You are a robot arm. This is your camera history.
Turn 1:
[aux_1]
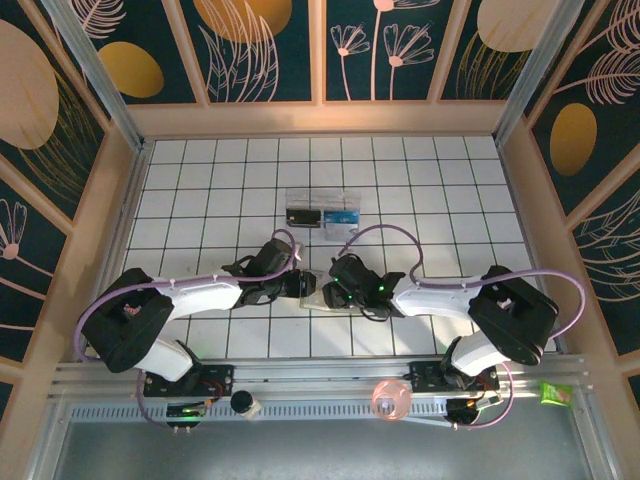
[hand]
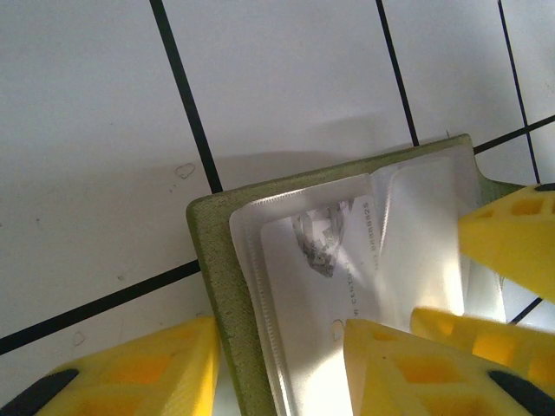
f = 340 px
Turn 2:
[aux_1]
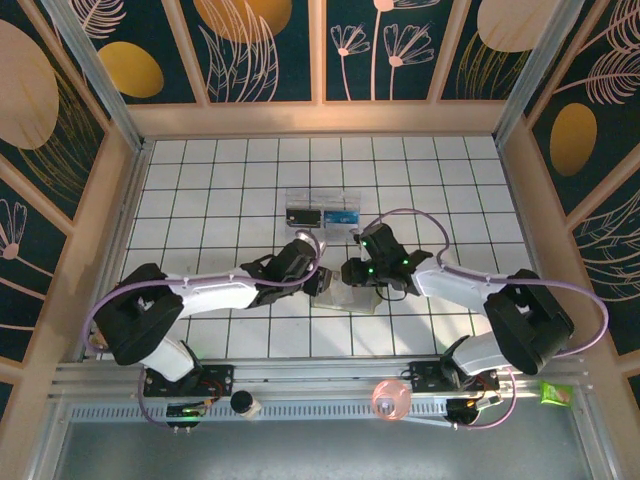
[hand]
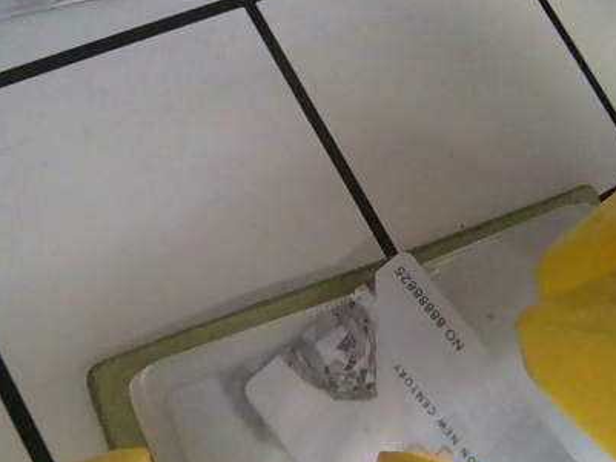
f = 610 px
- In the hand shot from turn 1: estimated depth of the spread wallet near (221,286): 0.09 m.
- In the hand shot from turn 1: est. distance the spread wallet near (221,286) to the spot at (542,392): 0.07 m.
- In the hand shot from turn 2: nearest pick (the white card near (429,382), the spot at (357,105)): The white card near (429,382).
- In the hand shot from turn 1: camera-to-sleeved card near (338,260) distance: 0.11 m.
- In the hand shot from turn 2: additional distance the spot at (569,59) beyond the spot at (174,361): 0.08 m.
